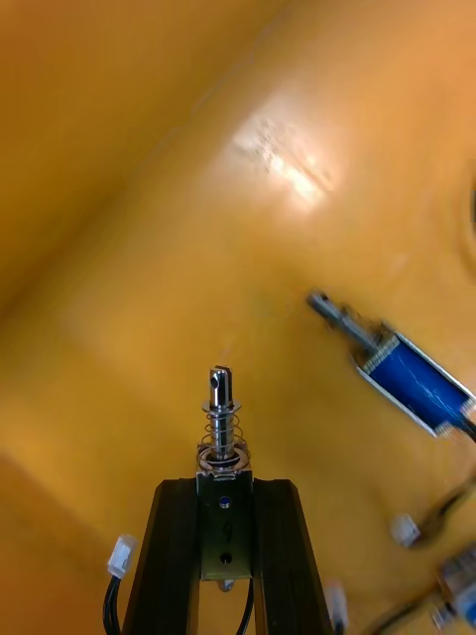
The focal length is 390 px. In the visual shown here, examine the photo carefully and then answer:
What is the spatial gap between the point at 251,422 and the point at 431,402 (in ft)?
0.17

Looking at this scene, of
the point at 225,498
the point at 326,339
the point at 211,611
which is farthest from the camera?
the point at 211,611

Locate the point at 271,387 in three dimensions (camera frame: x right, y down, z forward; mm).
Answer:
(13, 25, 122)

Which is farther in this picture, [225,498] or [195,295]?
[195,295]

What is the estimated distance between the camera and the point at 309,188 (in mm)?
110

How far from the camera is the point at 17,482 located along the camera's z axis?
13.1 centimetres

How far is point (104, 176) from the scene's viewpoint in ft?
0.34

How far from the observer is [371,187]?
4.26 inches

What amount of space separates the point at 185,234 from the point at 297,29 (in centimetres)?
6.2

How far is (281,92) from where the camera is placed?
0.10 m

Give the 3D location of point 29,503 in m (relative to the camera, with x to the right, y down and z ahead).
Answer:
(-0.067, 0.066, 0.130)

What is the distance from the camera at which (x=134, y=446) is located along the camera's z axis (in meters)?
0.13

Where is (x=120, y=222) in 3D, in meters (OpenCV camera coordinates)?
(-0.032, -0.025, 0.116)

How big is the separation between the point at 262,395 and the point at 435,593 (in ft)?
0.30

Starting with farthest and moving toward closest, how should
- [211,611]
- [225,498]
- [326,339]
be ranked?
[211,611], [326,339], [225,498]

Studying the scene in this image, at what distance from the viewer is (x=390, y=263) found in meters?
0.11

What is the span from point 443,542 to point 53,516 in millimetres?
132

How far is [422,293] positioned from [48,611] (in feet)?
0.49

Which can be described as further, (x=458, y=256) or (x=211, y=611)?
(x=211, y=611)

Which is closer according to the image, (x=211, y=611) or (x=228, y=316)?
(x=228, y=316)

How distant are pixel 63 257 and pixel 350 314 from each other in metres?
0.09

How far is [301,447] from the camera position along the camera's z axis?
0.12m

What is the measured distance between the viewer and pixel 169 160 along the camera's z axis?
0.364 ft
